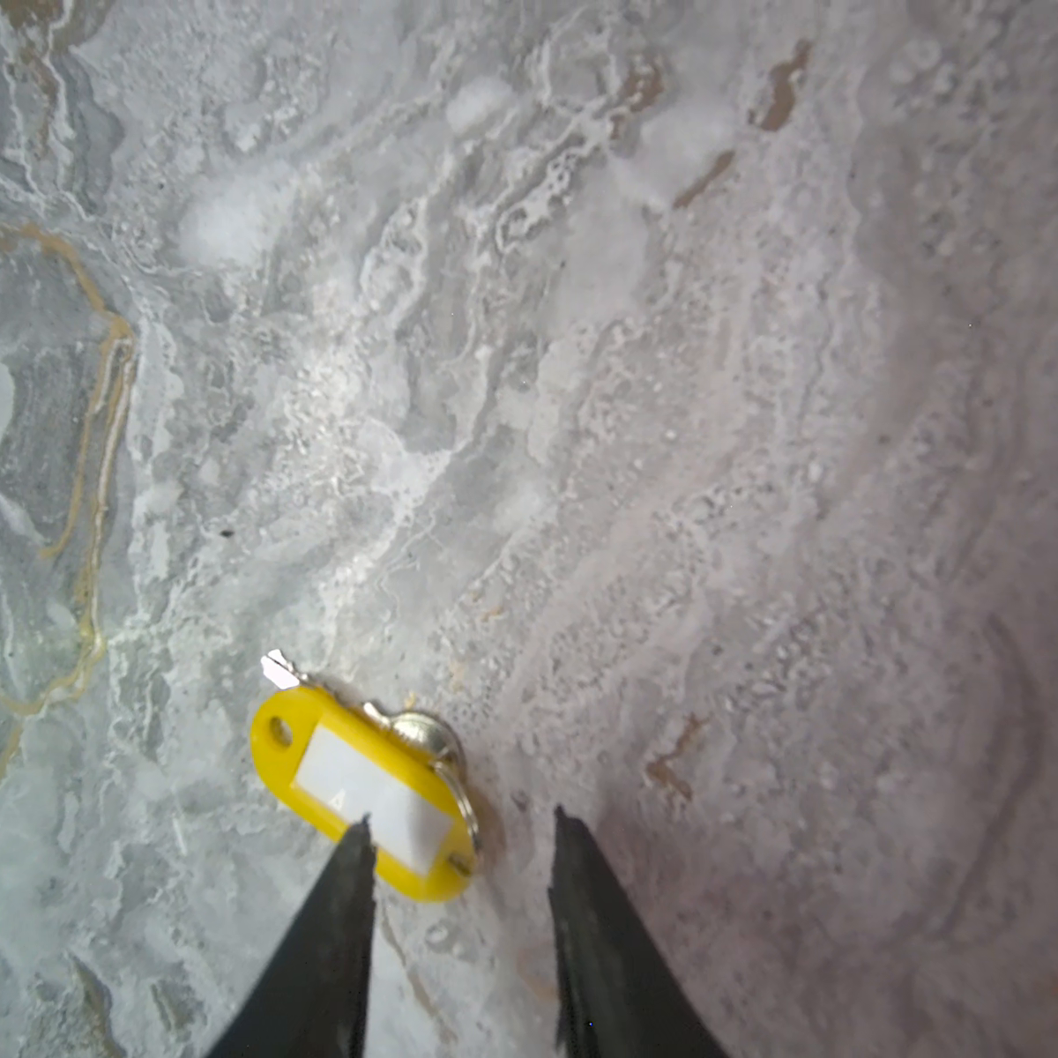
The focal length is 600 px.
**Along the viewing direction, how far away is the yellow tag? Answer in a sentence.**
It's 11.0 centimetres away.

**Please tell me how long the yellow tag is. Answer in a sentence.**
It's 4.7 centimetres long.

**How wide is the yellow tag where the fingers would close on it? Tell me briefly.**
Roughly 2.3 centimetres.

